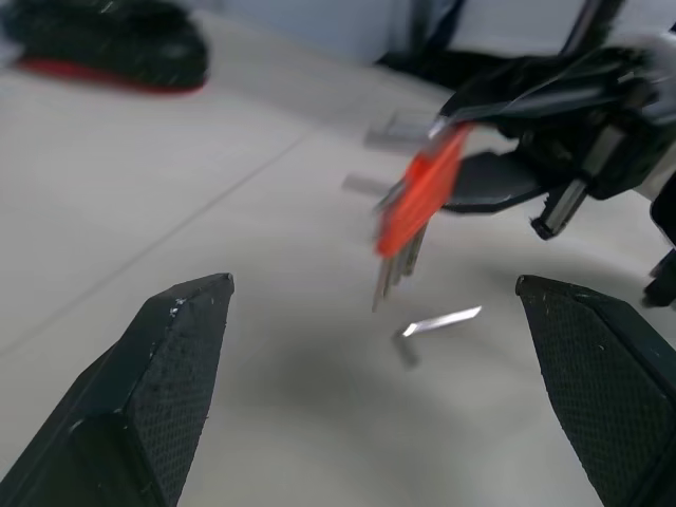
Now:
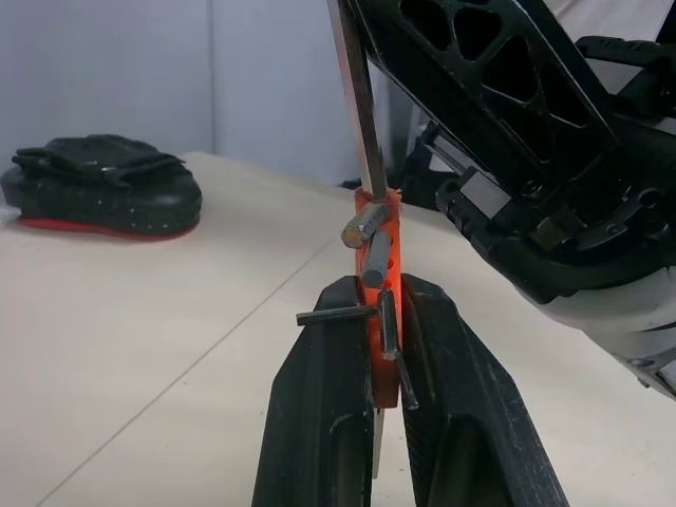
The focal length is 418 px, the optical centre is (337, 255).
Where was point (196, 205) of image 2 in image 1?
[204, 62]
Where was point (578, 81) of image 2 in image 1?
on the gripper
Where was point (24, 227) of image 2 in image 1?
[26, 70]
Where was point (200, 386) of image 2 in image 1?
[212, 223]
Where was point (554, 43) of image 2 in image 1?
on the gripper
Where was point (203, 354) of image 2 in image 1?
[215, 198]
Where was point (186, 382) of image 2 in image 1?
[199, 220]
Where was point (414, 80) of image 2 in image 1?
on the gripper
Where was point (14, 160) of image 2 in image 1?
out of view
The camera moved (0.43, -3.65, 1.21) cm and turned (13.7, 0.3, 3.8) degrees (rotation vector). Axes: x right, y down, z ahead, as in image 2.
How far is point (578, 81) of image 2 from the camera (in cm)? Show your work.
In image 1: it moves with the camera, so can't triangulate
Depth ≈ 7.5 cm
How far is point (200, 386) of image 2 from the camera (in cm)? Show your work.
In image 1: (212, 223)
Lens distortion: small
Corrected for the turn = (212, 223) rotated by (-13.7, -0.3, -3.8) degrees = (209, 332)
Parallax in y = 332 - 386 = -54 px
Pixels from centre = 332 - 255 = 77 px
Depth = (focal length · move down - pixels from centre · move ahead) / parallax = (418 · (-3.65) - 77 · 1.21) / (-54) = (-1525.7 - 93.17) / (-54) = -1618.87 / (-54) = 30.0 cm
